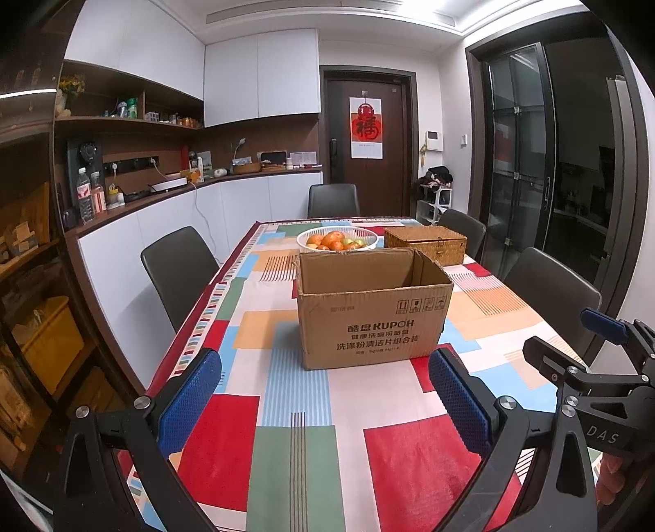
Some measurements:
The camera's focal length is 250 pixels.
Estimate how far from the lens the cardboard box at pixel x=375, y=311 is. Its depth is about 34.7 centimetres.
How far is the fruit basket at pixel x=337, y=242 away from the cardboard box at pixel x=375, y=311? I'd say 40.9 centimetres.
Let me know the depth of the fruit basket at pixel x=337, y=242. About 72.6 centimetres.
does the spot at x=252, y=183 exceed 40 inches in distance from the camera Yep.
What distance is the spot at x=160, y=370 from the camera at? That's 37.6 centimetres.
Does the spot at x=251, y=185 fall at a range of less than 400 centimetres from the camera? Yep.
